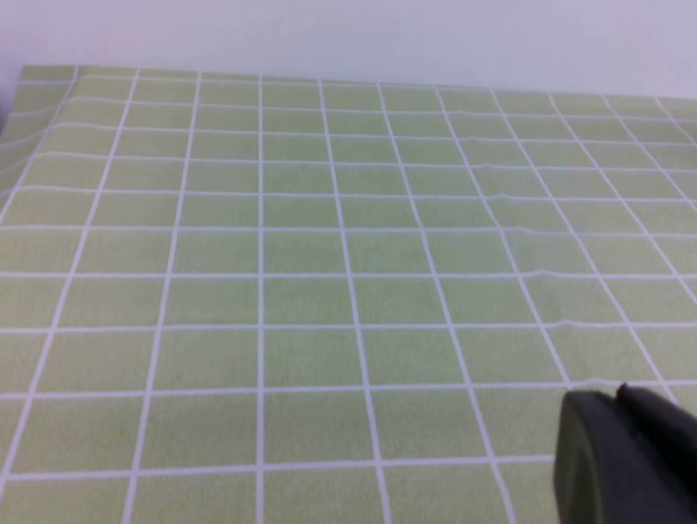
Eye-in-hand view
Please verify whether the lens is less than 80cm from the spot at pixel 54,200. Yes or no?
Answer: yes
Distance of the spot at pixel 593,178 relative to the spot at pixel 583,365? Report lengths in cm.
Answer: ~19.4cm
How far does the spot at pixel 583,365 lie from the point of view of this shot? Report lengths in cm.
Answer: ~33.7cm
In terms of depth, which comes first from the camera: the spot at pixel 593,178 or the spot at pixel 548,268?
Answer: the spot at pixel 548,268
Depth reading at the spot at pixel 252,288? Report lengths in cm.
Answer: ~36.4cm
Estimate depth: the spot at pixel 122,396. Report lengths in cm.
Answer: ~30.0cm
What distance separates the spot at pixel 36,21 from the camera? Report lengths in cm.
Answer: ~53.7cm
